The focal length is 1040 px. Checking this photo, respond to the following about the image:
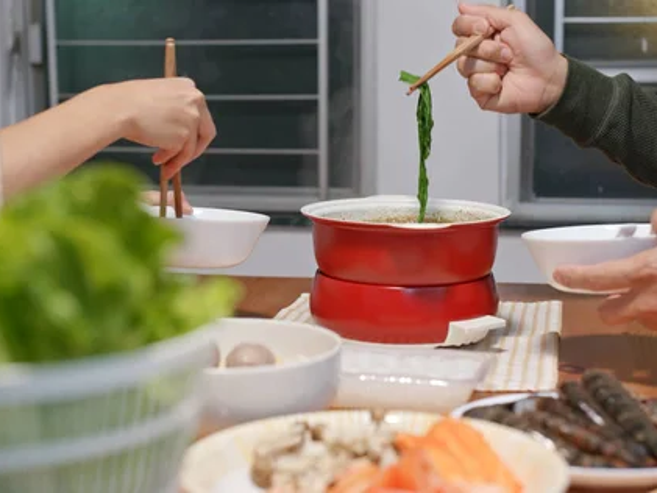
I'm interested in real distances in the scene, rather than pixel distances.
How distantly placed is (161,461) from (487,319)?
2.85 feet

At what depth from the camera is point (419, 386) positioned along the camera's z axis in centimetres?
107

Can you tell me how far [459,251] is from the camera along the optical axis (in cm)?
139

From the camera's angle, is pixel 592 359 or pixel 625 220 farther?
pixel 625 220

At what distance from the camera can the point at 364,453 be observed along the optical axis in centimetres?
81

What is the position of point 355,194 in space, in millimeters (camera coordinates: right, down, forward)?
(77, -152, 3025)

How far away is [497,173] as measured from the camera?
287 cm

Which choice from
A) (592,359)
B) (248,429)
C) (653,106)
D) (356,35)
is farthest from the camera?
(356,35)

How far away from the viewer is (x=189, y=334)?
546 mm

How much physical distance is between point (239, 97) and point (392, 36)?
54cm

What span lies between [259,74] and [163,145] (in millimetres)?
1648

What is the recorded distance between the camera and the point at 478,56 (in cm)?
186

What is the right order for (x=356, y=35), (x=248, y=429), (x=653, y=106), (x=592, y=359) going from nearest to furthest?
1. (x=248, y=429)
2. (x=592, y=359)
3. (x=653, y=106)
4. (x=356, y=35)

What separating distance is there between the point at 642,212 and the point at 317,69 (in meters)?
1.02

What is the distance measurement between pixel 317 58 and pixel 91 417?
8.58 ft

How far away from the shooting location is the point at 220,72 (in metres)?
3.14

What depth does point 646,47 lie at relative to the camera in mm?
2914

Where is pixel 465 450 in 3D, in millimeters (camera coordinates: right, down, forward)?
(102, 151, 770)

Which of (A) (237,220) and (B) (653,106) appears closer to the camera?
(A) (237,220)

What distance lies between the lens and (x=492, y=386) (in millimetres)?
1188

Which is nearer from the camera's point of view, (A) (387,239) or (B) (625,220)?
(A) (387,239)

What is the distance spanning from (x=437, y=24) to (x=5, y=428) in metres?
2.46

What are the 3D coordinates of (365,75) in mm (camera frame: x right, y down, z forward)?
(105, -478, 2909)
